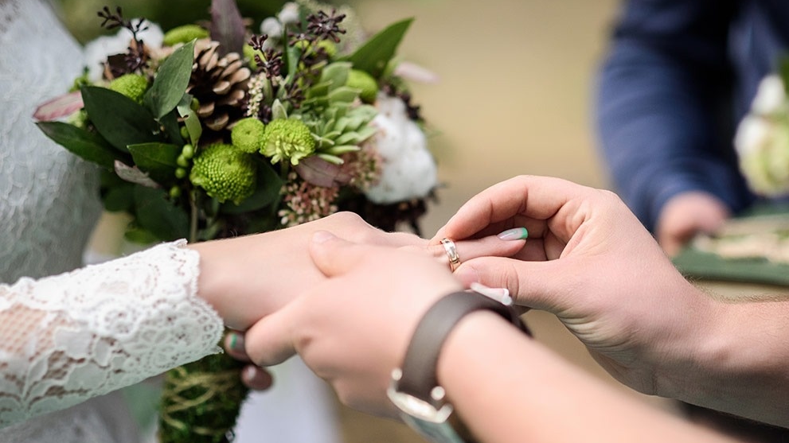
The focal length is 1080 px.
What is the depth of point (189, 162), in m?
0.756
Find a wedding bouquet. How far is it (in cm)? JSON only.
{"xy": [240, 167], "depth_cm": 74.2}
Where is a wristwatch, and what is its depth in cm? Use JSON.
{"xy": [423, 378], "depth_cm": 59.6}
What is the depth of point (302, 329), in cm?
66.1
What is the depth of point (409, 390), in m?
0.604
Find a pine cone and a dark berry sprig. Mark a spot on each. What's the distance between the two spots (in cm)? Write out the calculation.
Pine cone: at (219, 85), depth ≈ 74.6 cm
Dark berry sprig: at (134, 48), depth ≈ 76.3 cm
Gap across the image ≈ 7.0 cm
Depth gap = 76.3 - 74.6 = 1.7 cm
Distance = √(gap across the image² + depth gap²) = √(7.0² + 1.7²) = 7.2 cm
